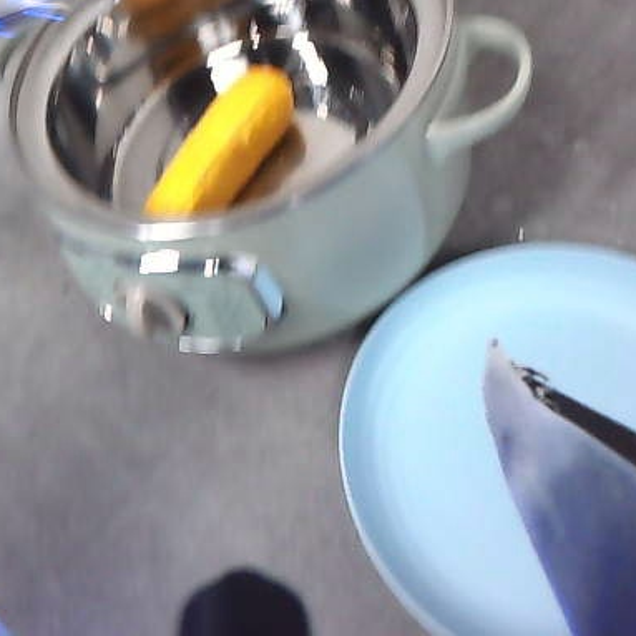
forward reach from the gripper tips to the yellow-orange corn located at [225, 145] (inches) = 11.4
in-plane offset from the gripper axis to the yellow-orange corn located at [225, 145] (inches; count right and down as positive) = [-0.1, 1.2]
